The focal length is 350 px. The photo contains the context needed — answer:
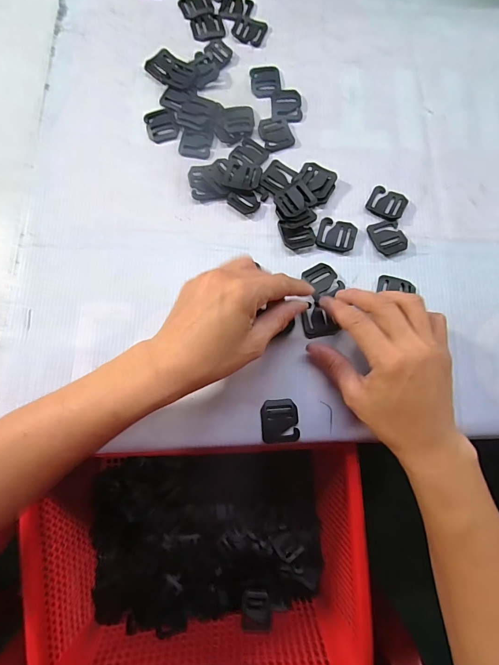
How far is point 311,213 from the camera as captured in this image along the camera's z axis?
325 millimetres

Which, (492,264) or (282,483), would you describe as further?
(282,483)

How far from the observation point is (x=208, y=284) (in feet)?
0.766

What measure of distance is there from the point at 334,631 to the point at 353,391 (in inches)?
10.99

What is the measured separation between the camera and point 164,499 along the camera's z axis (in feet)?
1.266

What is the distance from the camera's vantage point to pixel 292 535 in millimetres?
384

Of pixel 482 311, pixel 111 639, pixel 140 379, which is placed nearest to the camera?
pixel 140 379

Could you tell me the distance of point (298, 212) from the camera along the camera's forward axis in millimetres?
326

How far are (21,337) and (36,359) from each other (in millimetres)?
26

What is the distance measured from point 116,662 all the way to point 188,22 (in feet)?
2.167

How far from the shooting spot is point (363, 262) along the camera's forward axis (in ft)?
1.058

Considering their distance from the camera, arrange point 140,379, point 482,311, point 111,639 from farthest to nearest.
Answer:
1. point 111,639
2. point 482,311
3. point 140,379

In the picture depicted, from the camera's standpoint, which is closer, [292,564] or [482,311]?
[482,311]

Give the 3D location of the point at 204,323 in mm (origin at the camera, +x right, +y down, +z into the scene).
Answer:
(-29, -6, 226)

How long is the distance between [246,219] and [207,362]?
0.167m

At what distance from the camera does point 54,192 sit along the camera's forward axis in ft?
1.108

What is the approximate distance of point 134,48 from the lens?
377 millimetres

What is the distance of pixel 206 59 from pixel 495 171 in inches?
12.60

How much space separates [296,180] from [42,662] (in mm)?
492

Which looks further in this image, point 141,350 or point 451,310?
point 451,310

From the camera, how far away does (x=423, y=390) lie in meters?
0.237

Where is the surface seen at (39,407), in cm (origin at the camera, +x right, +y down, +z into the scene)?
(-13.7, 4.9, 22.6)

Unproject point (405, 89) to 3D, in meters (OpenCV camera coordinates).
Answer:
(0.164, -0.255, 0.366)
